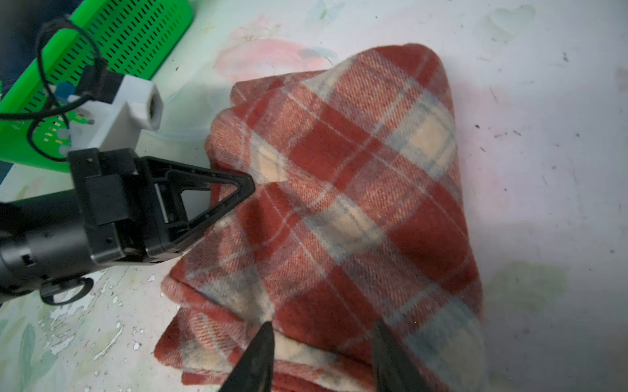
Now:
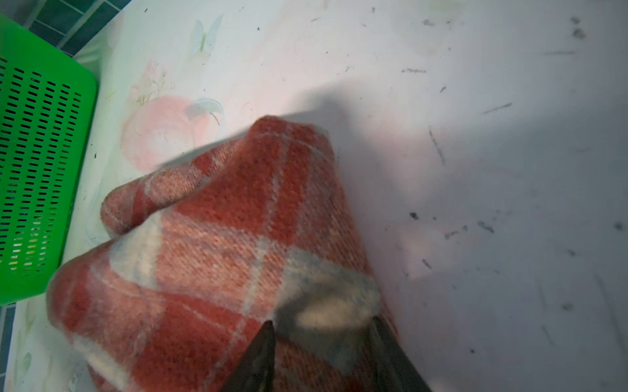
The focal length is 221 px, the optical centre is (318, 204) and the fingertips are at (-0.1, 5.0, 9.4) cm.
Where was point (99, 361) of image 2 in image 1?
[266, 151]
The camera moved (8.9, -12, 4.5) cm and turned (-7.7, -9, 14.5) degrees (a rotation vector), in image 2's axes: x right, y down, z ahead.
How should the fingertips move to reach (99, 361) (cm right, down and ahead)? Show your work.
In image 1: (266, 151)
Lens distortion: small
With the camera's turn undone = (266, 151) rotated by (7.7, 9, -14.5) degrees = (285, 131)
Parallax in y = 131 − 361 = -230 px
Pixels from centre = 131 − 204 = -73 px
Depth = (focal length × move down − pixels from centre × move ahead) ÷ parallax = (221 × (-12) − (-73) × 4.5) ÷ (-230) = (-2652 − (-328.5)) ÷ (-230) = -2323.5 ÷ (-230) = 10.1 cm
Right of the camera ≈ -10.1 cm
Down from the camera ≈ 6.7 cm
Offset = (right, down, depth) − fingertips = (-10.1, 6.7, 10.1) − (-0.1, 5.0, 9.4) = (-10.0, 1.7, 0.7) cm
Would the fingertips close on that exact spot? no
